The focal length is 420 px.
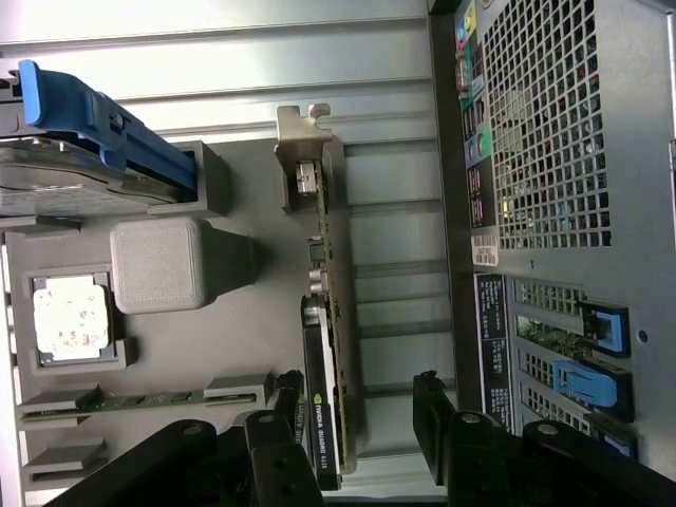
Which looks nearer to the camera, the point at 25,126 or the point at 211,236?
the point at 25,126

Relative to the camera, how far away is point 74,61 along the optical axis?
0.27 meters

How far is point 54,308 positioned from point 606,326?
28.1cm

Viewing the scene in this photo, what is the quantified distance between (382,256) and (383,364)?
7.2cm

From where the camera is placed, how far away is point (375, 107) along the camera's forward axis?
27.1 centimetres

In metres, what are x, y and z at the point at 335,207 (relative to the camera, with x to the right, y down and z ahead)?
(-0.001, -0.033, 0.267)

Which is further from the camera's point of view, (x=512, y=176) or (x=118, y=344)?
(x=118, y=344)

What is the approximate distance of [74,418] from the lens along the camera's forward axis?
0.782 feet

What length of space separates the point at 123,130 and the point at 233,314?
0.485 feet

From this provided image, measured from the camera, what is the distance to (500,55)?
0.20 meters

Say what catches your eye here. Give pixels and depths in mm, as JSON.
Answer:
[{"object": "memory stick", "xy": [137, 399], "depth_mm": 253}, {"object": "blue bracket", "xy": [110, 129], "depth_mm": 134}, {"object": "processor", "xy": [72, 320], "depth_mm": 247}, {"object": "gpu", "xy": [330, 349], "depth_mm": 191}, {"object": "grey holder tray", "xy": [254, 349], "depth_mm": 267}]

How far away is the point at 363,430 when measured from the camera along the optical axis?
0.897 feet

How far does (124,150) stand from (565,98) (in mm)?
160

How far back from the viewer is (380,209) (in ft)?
0.89

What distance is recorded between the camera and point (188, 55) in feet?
0.89

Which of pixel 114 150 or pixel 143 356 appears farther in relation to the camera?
pixel 143 356

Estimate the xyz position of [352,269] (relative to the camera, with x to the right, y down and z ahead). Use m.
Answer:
(0.010, 0.007, 0.272)

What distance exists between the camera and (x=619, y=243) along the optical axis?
0.416ft
